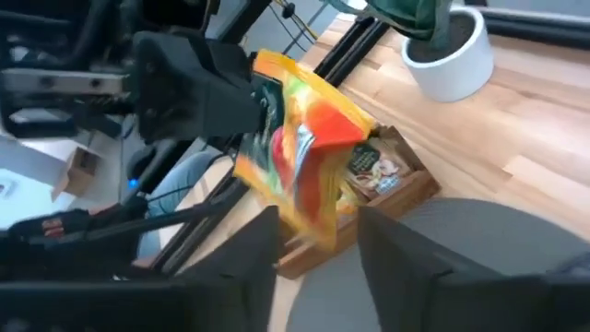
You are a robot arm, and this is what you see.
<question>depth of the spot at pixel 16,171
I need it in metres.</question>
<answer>4.530</answer>
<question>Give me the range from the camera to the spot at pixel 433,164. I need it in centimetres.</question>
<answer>38.0</answer>
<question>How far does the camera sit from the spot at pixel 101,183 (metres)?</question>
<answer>4.399</answer>
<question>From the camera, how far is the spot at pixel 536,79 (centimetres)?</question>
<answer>34.6</answer>
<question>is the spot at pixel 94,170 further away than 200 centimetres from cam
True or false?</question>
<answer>true</answer>
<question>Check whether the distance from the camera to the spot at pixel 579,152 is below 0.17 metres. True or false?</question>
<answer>false</answer>
